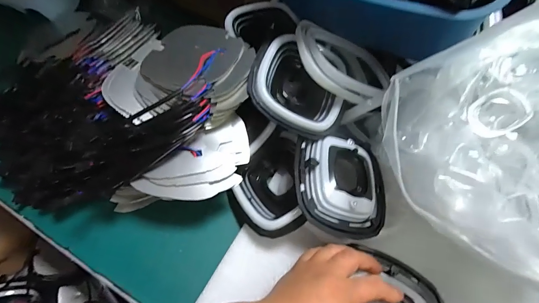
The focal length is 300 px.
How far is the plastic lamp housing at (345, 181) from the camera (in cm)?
36.1
